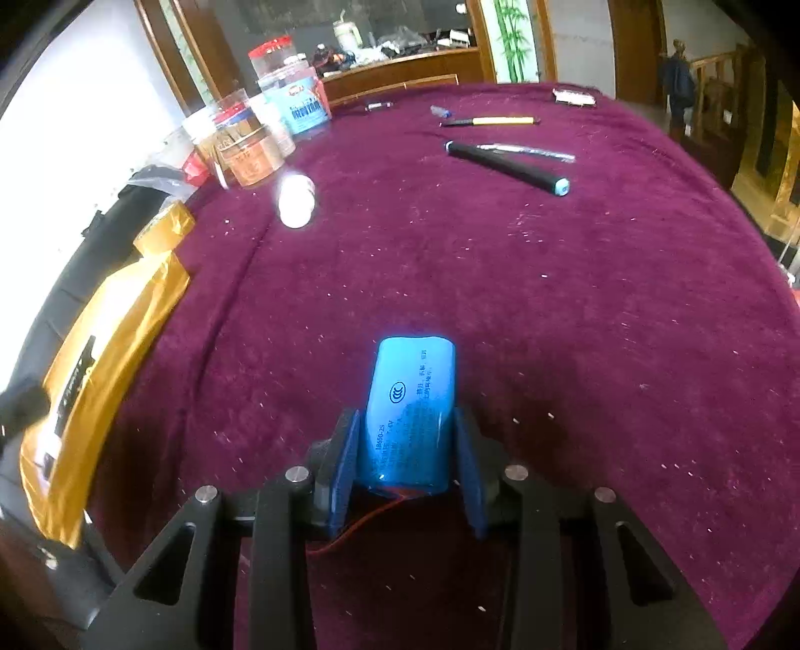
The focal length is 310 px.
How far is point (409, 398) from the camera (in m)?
0.118
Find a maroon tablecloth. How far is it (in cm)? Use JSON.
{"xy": [550, 300], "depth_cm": 15.1}
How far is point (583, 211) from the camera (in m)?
0.186
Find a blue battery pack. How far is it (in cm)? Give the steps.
Pixel: (411, 415)
Opposite edges: (365, 411), (452, 416)
Apparent size = √((452 − 365)² + (416 − 411)²) = 87 px
Actual size ≈ 3.4 cm
Depth = focal length × actual size / apparent size = 310 × 3.4 / 87 = 12.1 cm
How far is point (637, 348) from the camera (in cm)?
12.0
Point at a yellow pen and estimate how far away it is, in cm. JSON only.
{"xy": [492, 121], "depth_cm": 32.5}
